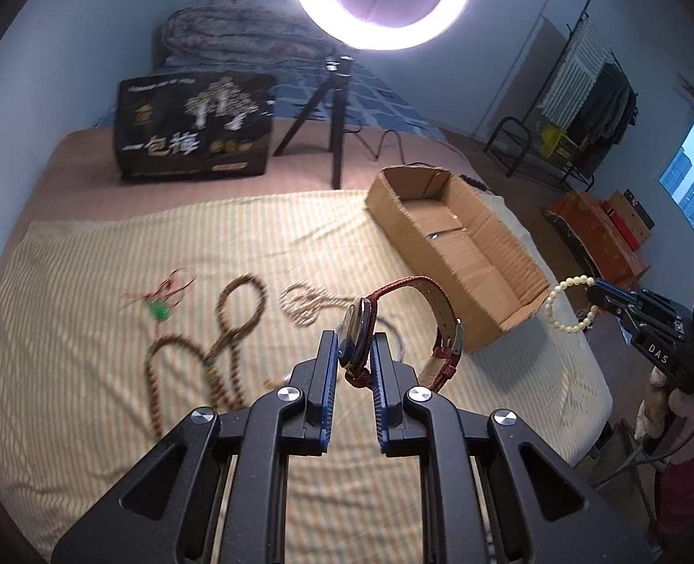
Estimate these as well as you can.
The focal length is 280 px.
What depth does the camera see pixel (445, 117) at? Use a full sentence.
The photo places pixel (445, 117) at a depth of 175.6 centimetres.

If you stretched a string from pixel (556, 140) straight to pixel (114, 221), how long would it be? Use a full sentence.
The vector from pixel (556, 140) to pixel (114, 221) has a length of 250.7 centimetres.

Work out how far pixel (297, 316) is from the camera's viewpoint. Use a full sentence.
The photo places pixel (297, 316) at a depth of 27.1 centimetres.

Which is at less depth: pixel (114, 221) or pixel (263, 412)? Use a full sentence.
Out of pixel (114, 221) and pixel (263, 412), closest to the camera is pixel (263, 412).

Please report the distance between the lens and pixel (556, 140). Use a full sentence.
Relative to the camera, pixel (556, 140) sits at a depth of 151.6 centimetres.

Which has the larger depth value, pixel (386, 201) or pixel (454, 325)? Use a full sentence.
Of pixel (386, 201) and pixel (454, 325), the camera is farther from pixel (386, 201).

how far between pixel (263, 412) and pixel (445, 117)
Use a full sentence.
Measured in 3D, the distance from pixel (263, 412) to pixel (445, 117) is 224.5 centimetres.

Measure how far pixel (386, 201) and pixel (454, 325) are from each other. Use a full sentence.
Pixel (386, 201) and pixel (454, 325) are 24.3 centimetres apart.

